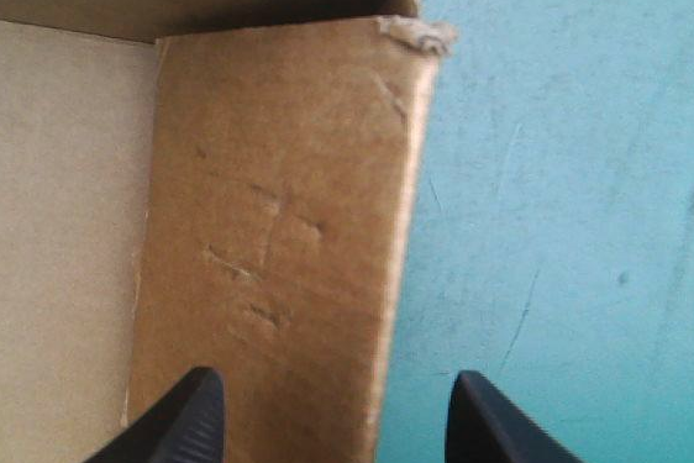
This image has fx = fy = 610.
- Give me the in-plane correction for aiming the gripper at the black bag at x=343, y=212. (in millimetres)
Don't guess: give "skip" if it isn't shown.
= skip
